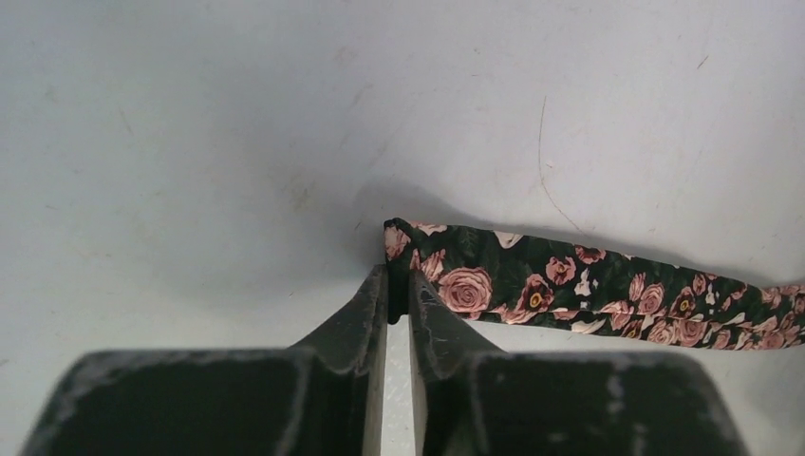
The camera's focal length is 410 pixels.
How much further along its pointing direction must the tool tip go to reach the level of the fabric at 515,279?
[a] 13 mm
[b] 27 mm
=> a
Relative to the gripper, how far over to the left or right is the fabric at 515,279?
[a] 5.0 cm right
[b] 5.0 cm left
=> a
